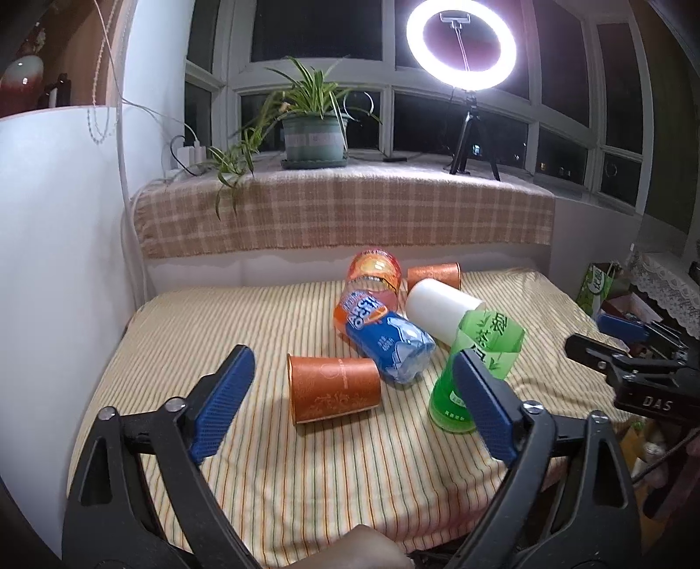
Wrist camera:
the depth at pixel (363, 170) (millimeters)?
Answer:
471 millimeters
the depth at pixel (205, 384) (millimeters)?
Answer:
79 millimeters
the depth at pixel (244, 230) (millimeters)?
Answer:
449 millimeters
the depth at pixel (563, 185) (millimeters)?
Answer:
1281 millimeters
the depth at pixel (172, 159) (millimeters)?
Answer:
529 millimeters
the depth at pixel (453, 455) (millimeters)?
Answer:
202 millimeters
